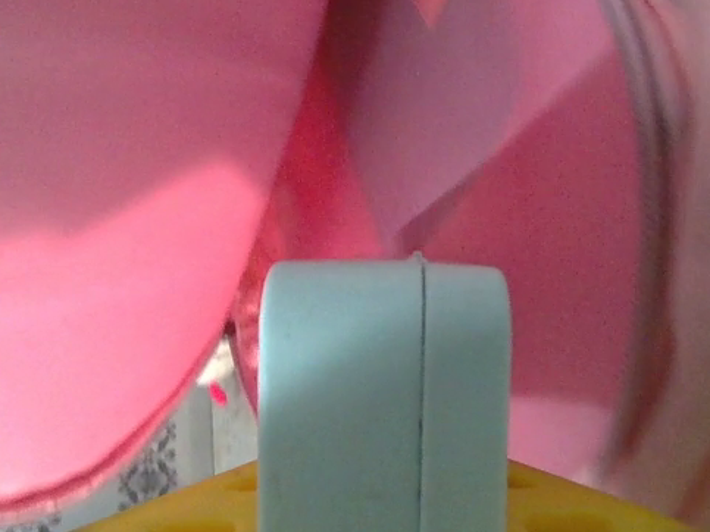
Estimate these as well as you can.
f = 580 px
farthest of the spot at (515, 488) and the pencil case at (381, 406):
The spot at (515, 488).
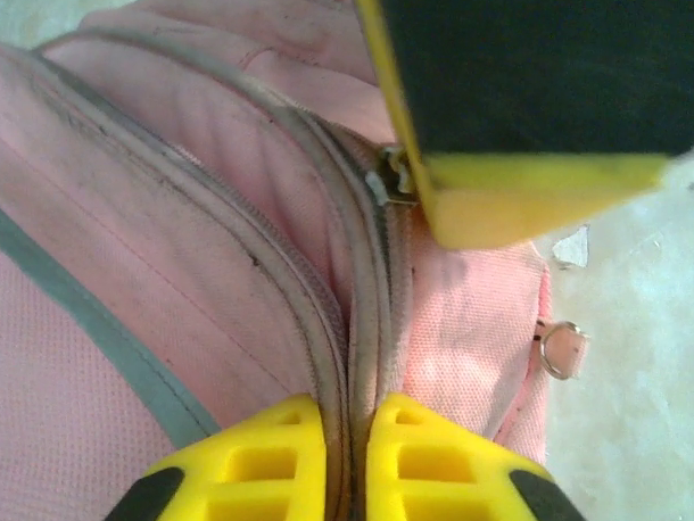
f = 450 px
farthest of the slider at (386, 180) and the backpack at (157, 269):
The backpack.
